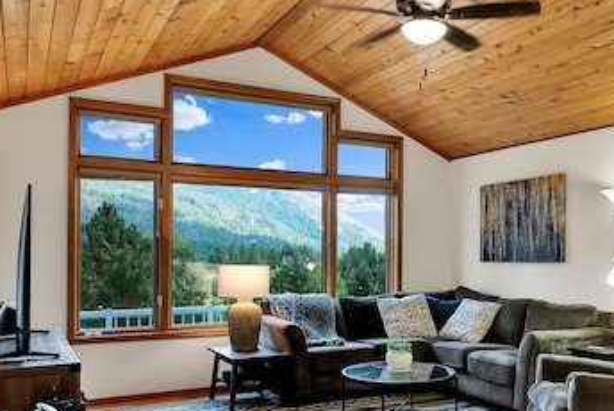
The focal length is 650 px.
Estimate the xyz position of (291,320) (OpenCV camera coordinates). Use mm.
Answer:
(-122, 1024, 5754)

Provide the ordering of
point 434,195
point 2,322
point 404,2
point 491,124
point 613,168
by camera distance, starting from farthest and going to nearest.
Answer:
point 434,195 → point 491,124 → point 613,168 → point 2,322 → point 404,2

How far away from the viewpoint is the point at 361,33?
17.6ft

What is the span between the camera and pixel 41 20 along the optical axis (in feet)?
12.9

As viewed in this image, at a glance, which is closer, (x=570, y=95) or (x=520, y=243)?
(x=570, y=95)

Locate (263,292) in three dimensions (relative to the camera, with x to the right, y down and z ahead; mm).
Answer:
(-347, 725, 5448)

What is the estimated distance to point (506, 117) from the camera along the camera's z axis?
5.79 metres

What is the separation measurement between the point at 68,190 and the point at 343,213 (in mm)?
2535

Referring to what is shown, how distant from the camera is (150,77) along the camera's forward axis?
6.03 meters

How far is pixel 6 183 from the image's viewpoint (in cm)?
560

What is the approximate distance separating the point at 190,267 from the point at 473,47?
3.52 meters

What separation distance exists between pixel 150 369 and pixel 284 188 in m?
2.07

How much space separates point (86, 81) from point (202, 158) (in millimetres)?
1117

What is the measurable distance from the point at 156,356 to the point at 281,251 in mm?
1510

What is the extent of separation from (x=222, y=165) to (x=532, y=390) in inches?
140

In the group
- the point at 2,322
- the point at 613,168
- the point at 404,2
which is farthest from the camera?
the point at 613,168

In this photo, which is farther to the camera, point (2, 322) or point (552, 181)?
point (552, 181)

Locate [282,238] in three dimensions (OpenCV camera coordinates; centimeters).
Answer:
(-22, 34, 651)

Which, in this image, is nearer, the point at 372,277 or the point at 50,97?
the point at 50,97

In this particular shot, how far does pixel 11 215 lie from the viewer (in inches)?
220

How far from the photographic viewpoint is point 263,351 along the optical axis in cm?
537

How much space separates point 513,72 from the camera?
16.5 ft

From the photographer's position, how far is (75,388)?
331cm
